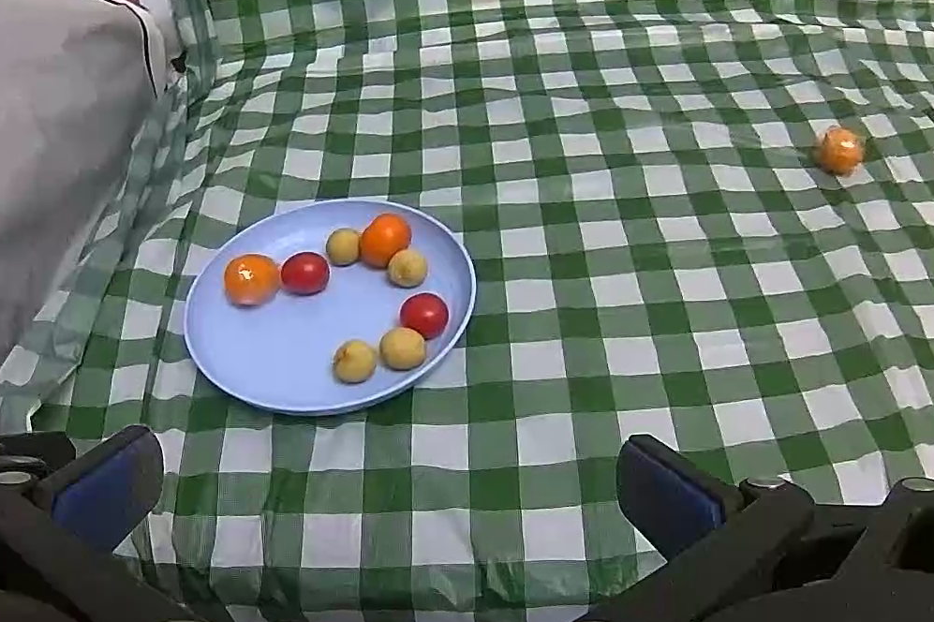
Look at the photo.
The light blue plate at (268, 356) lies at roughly 45.5 cm from the camera.
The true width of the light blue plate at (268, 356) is 19.4 cm.
